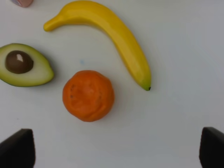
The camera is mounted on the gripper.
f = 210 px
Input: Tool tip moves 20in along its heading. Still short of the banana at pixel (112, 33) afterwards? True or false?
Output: false
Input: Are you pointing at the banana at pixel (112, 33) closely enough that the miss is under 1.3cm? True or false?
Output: false
